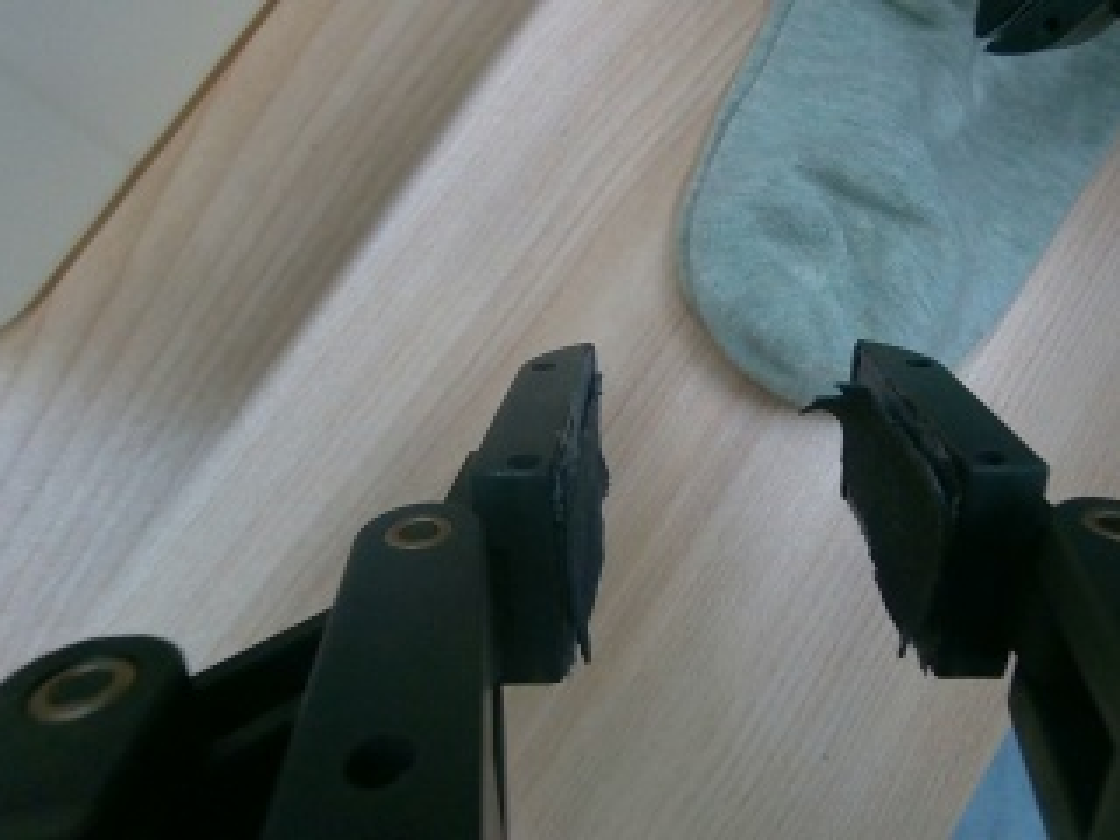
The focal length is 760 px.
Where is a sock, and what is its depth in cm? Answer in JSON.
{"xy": [855, 194], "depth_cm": 15.8}
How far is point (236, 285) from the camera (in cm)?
15.0
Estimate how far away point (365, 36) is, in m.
0.157
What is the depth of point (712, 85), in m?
0.168
